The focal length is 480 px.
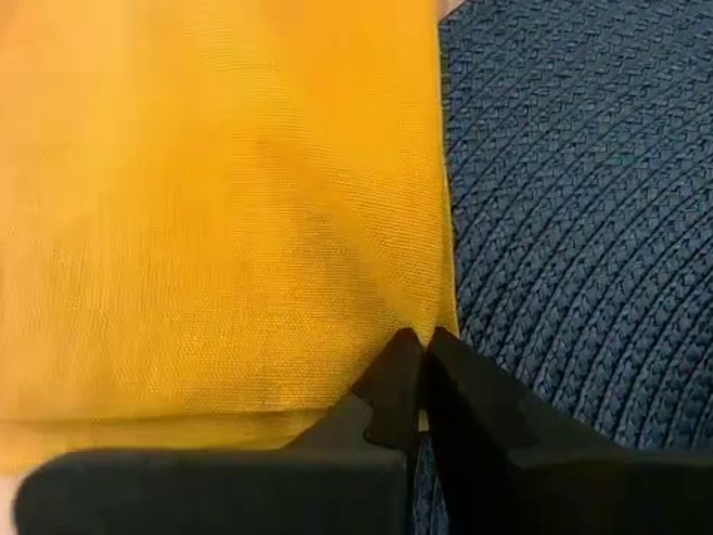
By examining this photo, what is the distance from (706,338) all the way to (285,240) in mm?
100

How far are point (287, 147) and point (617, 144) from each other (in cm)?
8.1

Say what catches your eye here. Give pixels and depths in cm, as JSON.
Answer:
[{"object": "mat", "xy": [642, 223], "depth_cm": 11.2}]

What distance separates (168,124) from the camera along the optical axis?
4.68 inches

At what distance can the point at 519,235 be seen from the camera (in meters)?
0.113

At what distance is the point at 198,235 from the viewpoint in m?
0.115

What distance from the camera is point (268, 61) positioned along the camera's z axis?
119mm

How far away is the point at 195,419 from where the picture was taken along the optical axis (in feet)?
0.364

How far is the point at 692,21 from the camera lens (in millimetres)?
119

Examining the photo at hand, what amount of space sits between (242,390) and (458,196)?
6.8 centimetres

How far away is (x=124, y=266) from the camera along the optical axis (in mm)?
114

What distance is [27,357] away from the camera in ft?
0.370

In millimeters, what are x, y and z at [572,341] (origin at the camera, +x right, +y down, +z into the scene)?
(50, 17, 108)

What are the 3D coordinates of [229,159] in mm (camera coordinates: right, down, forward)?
(-30, -26, 117)

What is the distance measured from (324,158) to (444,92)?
1.40 inches

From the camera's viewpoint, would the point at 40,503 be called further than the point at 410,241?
No

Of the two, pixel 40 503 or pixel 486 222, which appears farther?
pixel 486 222
